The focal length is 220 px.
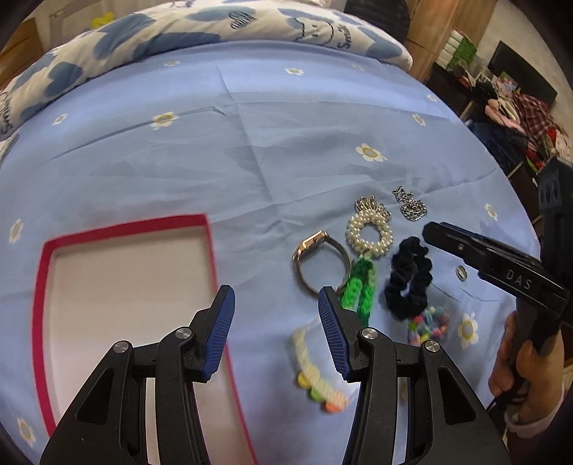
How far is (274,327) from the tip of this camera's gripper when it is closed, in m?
0.062

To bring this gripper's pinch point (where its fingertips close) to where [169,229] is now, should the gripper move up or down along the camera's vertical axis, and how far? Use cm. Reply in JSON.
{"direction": "up", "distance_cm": 4.1}

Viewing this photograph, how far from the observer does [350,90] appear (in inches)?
16.79

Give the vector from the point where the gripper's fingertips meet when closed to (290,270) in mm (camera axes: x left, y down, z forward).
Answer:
(-13, -2, 73)

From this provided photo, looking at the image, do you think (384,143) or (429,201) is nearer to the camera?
(429,201)

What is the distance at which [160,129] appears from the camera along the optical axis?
0.273 meters

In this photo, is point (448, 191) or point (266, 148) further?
point (448, 191)

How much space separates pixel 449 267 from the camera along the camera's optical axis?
228 millimetres

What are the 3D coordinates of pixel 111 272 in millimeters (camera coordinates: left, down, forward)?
(164, 36, 172)

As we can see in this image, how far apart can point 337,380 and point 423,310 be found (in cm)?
12.1

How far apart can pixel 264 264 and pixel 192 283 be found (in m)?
0.068

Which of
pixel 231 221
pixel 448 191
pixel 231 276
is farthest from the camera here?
pixel 448 191

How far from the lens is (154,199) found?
21.9cm

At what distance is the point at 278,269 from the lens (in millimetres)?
203

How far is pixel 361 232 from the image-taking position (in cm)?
23.6

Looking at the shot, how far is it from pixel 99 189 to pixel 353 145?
37.3 centimetres

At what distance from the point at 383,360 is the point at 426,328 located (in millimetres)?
178

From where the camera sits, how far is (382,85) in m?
0.509

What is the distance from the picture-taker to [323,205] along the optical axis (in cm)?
24.5

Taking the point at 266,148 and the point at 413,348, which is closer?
the point at 413,348

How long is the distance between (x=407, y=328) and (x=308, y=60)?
692 millimetres

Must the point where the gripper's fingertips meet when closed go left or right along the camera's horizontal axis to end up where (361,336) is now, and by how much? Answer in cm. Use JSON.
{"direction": "right", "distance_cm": 3.3}

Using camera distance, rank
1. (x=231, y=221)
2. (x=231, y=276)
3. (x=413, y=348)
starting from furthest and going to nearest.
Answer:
(x=231, y=221) > (x=231, y=276) > (x=413, y=348)

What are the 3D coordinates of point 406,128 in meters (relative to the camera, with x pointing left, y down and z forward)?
(-0.290, -0.239, 0.390)

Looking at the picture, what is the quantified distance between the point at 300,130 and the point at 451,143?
1.490 ft

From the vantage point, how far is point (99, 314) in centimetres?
15.0

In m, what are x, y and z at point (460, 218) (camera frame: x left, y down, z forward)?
(-0.305, -0.028, 0.273)
